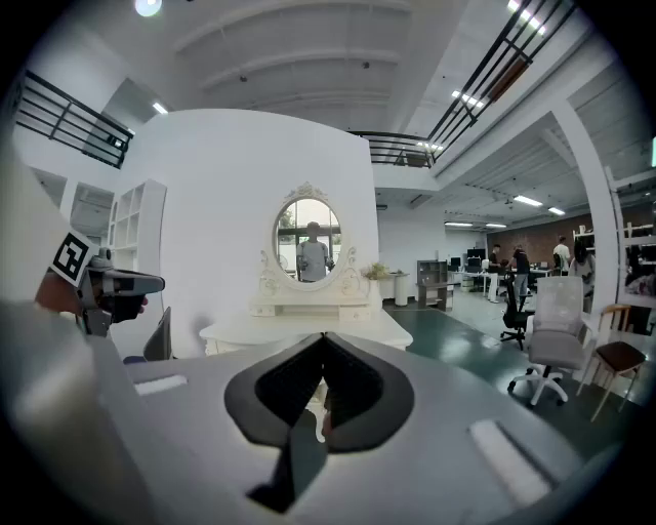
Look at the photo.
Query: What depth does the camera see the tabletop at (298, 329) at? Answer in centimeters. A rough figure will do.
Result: 71 centimeters
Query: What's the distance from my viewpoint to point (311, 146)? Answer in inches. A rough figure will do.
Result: 40 inches
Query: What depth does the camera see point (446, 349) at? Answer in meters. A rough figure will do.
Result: 1.40 meters
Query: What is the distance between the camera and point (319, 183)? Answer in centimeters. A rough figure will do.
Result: 100 centimeters
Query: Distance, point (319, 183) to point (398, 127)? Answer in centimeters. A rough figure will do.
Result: 425 centimeters
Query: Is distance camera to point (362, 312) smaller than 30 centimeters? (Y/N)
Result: N
